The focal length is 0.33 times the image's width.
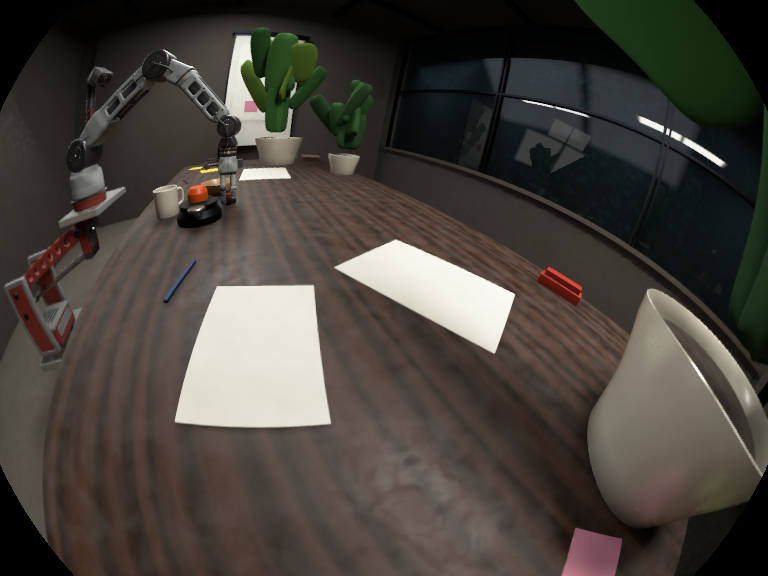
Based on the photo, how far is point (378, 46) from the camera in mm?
2739

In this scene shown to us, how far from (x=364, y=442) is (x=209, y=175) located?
1.61 meters

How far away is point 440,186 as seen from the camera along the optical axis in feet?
10.74

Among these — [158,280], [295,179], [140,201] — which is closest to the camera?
[158,280]

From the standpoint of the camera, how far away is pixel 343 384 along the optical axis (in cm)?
28.7

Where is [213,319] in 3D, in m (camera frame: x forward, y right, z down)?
(0.319, -0.254, 0.047)

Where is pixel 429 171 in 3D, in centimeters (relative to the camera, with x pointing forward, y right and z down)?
(337.0, 65.5, -167.8)

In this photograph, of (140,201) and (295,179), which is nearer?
(295,179)

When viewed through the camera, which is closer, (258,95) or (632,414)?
(632,414)

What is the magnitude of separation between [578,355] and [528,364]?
15.6 centimetres

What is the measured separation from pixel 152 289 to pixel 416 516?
0.53m

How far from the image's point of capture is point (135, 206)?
2.17 m

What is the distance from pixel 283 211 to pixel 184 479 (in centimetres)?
75.3

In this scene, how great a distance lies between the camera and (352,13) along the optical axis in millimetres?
2062

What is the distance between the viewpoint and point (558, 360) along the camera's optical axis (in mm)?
376

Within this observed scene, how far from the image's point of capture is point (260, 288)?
0.40 metres

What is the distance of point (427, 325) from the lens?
40.6cm

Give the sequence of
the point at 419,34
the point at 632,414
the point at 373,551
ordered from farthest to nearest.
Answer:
1. the point at 419,34
2. the point at 632,414
3. the point at 373,551

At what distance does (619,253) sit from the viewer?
1.59 m

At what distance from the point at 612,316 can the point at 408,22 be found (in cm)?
449.5

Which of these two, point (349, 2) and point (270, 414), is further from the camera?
point (349, 2)

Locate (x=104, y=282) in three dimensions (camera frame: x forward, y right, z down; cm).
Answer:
(30.6, -59.7, -1.2)

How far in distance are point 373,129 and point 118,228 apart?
4.13 m
